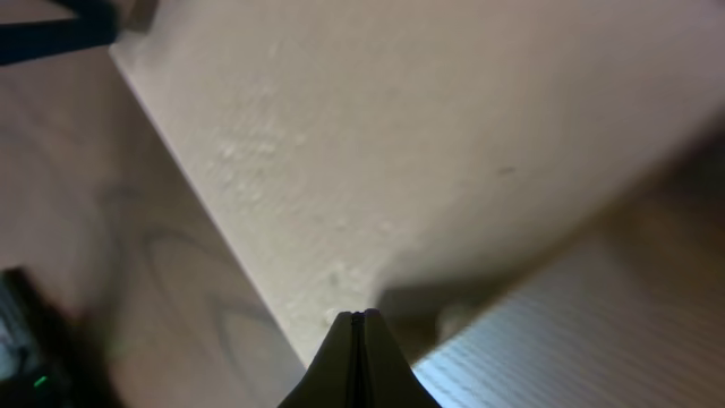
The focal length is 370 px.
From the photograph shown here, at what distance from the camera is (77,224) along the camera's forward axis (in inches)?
15.94

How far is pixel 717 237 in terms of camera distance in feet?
0.47

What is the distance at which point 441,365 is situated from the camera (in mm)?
196

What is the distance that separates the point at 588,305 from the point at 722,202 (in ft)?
0.21

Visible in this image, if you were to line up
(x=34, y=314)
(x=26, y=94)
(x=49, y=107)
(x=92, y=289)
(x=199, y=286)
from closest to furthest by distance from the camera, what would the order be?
(x=199, y=286) → (x=92, y=289) → (x=34, y=314) → (x=49, y=107) → (x=26, y=94)

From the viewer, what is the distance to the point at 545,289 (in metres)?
0.17

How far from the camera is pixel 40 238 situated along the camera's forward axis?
1.485 ft

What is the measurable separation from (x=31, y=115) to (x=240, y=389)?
0.47m

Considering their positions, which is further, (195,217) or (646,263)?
(195,217)

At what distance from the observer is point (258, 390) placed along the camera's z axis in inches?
10.26

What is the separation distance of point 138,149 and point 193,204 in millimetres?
100

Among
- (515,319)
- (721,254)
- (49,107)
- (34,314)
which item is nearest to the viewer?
(721,254)

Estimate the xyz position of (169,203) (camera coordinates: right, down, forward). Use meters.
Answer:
(-0.166, 0.001, 0.321)

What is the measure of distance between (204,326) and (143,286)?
9.0 centimetres

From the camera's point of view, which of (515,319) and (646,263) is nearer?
(646,263)

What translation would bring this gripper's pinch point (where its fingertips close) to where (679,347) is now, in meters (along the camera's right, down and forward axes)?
(0.130, 0.024, 0.053)

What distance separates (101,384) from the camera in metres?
0.37

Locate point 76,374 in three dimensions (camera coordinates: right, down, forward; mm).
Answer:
(-292, 178, 376)

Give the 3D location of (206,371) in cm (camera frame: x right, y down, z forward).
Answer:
(-12.1, 13.4, 28.9)

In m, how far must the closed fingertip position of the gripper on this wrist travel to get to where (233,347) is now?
0.22

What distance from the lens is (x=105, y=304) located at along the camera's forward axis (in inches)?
14.52

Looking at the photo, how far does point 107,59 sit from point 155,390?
336mm

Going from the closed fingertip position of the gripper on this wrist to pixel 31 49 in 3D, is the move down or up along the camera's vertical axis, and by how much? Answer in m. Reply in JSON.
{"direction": "up", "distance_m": 0.095}

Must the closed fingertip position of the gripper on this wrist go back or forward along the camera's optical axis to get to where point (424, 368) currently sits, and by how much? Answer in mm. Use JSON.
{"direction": "forward", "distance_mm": 105}

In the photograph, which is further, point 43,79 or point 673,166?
point 43,79

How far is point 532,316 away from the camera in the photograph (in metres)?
0.17

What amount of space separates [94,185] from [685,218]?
480 mm
